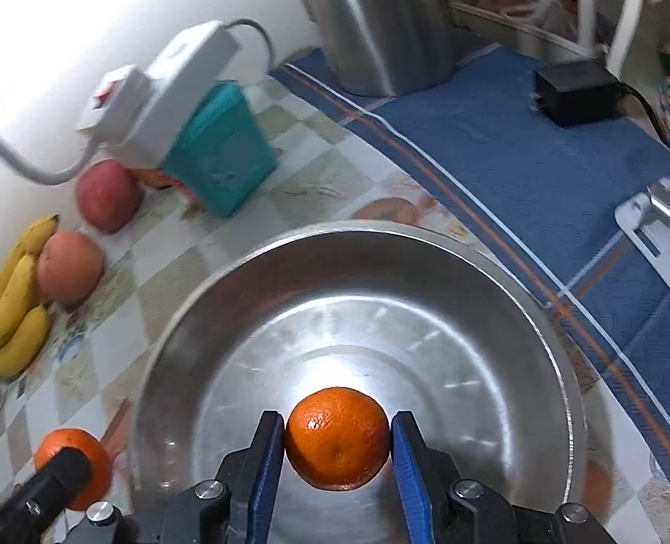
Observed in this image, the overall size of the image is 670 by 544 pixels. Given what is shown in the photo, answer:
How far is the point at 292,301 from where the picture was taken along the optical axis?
0.704 feet

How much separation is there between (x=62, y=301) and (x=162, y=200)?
0.464 feet

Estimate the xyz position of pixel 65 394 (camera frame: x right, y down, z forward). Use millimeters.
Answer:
(-245, 100, 249)

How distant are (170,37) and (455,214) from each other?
0.35m

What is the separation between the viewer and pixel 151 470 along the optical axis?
0.17 m

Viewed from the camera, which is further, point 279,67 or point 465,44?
point 279,67

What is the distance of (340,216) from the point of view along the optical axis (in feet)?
0.80

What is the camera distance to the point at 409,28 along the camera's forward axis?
0.835 ft

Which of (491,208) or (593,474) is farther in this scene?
(491,208)

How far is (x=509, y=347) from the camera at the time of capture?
15.2 cm

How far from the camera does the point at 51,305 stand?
0.33 metres

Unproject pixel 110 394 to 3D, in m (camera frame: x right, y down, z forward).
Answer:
(-0.175, 0.089, 0.232)

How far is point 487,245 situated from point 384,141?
0.398 ft

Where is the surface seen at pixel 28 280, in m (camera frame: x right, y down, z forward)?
(-0.312, -0.007, 0.276)

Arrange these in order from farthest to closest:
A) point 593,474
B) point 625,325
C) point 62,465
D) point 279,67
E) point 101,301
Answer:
point 279,67 > point 101,301 > point 625,325 > point 593,474 > point 62,465

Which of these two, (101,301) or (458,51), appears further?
(458,51)

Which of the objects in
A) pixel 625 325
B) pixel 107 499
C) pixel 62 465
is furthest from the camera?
pixel 107 499

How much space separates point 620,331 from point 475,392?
0.301 feet

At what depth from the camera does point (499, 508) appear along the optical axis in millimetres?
62

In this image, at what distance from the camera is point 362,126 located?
0.29 meters

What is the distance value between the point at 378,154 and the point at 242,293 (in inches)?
5.61

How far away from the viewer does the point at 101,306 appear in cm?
28.4

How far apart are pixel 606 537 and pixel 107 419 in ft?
0.98
